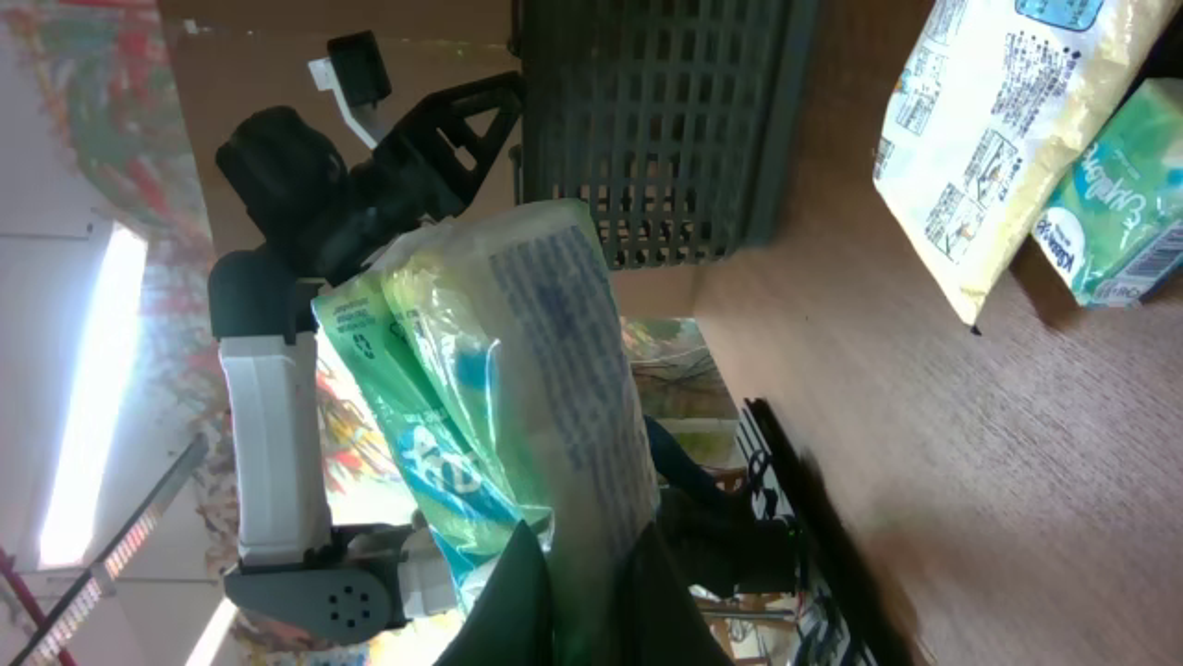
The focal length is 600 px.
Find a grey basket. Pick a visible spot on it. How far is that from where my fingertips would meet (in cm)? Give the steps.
Where the fingertips would meet: at (584, 551), depth ≈ 9.5 cm
Grey basket: at (662, 76), depth ≈ 56.9 cm
Forward = object depth - fingertip depth = 56.9 - 9.5 = 47.4 cm
Right of the fingertips ≈ 7.3 cm
Down from the fingertips ≈ -27.6 cm
Distance = sqrt(forward^2 + right^2 + down^2) = sqrt(47.4^2 + 7.3^2 + (-27.6)^2) = 55.3 cm
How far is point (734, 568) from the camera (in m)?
0.490
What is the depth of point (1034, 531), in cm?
30.2
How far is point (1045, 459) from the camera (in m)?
0.297
